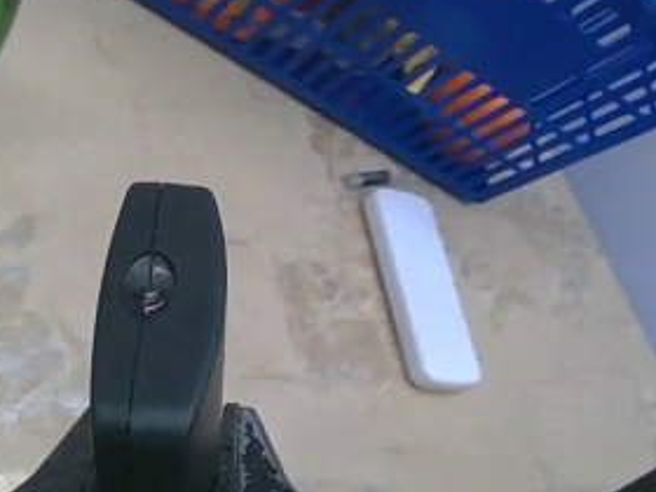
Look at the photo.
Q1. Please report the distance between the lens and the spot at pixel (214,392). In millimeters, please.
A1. I'd say 94 millimeters.

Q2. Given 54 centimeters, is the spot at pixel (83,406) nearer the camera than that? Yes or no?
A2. yes

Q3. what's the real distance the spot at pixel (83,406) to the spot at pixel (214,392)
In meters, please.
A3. It comes to 0.320 meters.

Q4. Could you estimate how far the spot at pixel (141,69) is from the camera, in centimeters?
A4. Maybe 52.0 centimeters.

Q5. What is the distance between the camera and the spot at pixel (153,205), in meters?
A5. Around 0.100 meters.

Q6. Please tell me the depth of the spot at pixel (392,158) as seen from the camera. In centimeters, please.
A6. About 64.8 centimeters.

